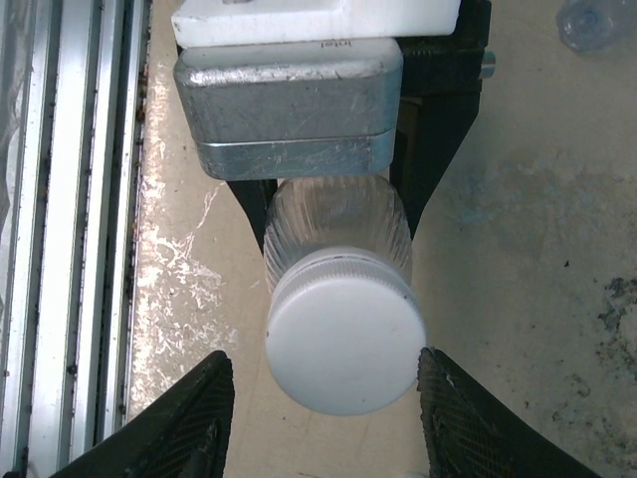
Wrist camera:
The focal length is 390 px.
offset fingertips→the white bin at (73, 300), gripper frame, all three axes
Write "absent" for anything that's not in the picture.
absent

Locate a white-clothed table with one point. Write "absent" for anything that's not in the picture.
absent

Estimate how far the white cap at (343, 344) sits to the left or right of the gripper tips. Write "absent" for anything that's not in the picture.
right: 4 millimetres

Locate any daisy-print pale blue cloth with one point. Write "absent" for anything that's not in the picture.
absent

